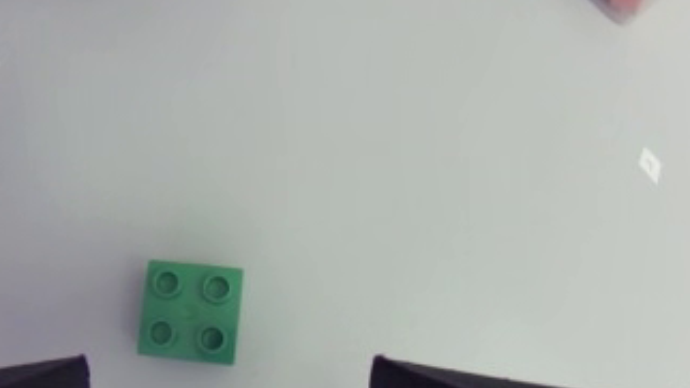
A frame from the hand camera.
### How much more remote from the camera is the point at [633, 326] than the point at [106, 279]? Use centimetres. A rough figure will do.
4 centimeters

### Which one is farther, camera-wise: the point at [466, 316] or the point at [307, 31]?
the point at [307, 31]

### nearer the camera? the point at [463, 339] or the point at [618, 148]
the point at [463, 339]

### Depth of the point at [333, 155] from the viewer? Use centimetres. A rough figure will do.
19 centimeters

